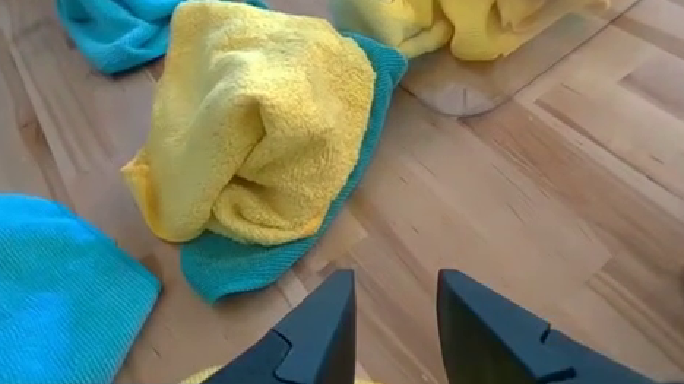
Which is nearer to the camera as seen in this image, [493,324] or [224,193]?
[493,324]

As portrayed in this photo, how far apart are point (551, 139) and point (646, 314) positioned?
10.9cm

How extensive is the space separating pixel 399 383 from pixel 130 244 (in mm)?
175

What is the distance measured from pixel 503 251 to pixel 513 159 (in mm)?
60

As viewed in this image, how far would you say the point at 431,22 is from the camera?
311 mm

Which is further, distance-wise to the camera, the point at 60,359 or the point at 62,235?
the point at 62,235

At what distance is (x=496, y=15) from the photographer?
0.305 metres

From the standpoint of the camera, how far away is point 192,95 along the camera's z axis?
11.06 inches

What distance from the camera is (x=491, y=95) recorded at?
297 millimetres

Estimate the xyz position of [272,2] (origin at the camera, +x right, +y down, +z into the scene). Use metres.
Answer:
(-0.058, -0.160, 0.406)

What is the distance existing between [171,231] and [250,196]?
0.053 m

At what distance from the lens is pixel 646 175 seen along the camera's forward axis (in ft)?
0.801

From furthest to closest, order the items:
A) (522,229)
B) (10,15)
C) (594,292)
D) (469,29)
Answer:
(10,15)
(469,29)
(522,229)
(594,292)

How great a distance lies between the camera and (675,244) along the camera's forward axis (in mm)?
220

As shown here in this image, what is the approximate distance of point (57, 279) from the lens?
25.8 cm

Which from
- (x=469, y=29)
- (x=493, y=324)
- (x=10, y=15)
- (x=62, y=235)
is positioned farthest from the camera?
(x=10, y=15)

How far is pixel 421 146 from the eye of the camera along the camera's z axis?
0.931 feet

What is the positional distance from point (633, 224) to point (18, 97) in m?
0.445

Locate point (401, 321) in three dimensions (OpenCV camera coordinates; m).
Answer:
(0.028, 0.062, 0.222)

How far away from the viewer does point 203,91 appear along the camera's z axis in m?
0.266

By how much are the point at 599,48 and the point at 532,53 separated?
42mm

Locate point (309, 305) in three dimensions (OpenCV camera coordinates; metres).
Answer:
(-0.006, 0.020, 0.082)

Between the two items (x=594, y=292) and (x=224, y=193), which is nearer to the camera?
(x=594, y=292)
